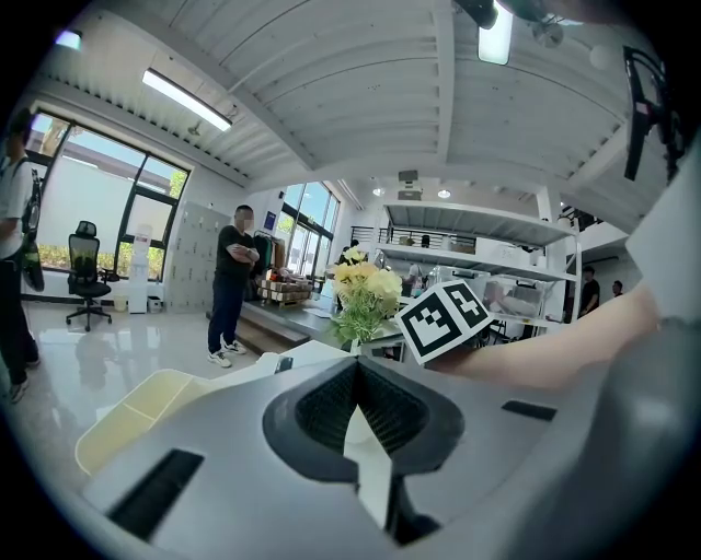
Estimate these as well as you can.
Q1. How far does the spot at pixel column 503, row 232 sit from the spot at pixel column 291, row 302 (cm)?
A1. around 359.3 cm

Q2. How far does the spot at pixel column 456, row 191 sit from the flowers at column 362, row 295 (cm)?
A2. around 749.5 cm

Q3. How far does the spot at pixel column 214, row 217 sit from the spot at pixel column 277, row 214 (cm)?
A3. around 190.7 cm

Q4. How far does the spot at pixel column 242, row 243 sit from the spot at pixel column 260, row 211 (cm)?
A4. around 262.3 cm

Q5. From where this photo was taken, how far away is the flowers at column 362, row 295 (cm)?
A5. around 29.6 cm

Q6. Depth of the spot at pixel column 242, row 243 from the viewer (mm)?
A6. around 1483 mm

